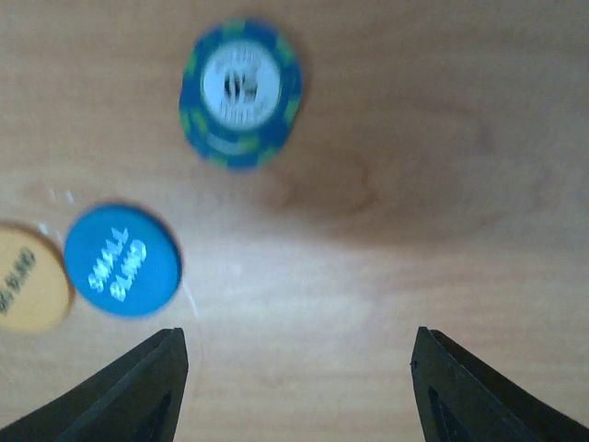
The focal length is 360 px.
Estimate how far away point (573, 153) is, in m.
0.123
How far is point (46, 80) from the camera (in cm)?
13.1
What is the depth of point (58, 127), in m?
0.135
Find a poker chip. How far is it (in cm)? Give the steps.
Position in the image: (242, 83)
Edge pixels: (228, 168), (253, 20)
Size in the image = √((253 - 228)² + (168 - 20)²) = 150 px
True size ≈ 4.9 cm
Depth = focal length · true size / size in the image = 360 · 4.9 / 150 = 11.8 cm
